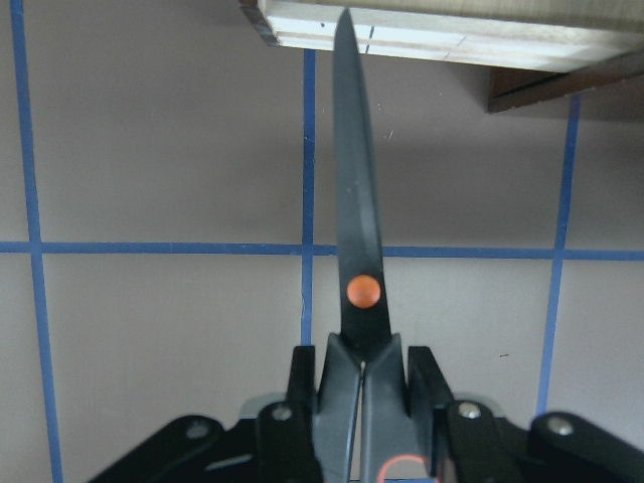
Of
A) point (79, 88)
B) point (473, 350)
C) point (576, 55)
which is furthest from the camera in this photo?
point (473, 350)

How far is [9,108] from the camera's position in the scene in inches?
15.45

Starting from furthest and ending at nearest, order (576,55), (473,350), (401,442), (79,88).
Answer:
(473,350)
(79,88)
(576,55)
(401,442)

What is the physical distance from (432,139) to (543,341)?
226 millimetres

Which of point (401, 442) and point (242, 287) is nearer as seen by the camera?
point (401, 442)

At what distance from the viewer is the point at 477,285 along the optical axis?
0.441 meters

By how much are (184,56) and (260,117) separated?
80 mm

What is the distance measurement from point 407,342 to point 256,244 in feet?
0.560

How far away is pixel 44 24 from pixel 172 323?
0.276 meters

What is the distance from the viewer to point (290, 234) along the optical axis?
422 mm

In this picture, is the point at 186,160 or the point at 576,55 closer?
the point at 576,55

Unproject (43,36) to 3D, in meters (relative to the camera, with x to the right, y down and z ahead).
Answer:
(-0.236, -0.170, 0.387)

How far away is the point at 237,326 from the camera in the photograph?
0.431 metres

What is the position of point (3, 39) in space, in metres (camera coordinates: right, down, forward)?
(-0.269, -0.167, 0.385)

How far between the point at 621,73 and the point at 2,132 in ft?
1.495

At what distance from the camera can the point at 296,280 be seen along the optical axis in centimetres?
42.9

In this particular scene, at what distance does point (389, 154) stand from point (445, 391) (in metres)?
0.315

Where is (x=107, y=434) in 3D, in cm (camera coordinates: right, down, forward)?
(-20.7, 18.3, 43.8)

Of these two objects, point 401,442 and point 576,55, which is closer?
point 401,442

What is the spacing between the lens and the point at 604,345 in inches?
18.04

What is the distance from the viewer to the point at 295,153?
412 millimetres

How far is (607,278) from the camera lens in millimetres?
449

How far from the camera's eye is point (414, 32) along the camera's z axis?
0.828 ft
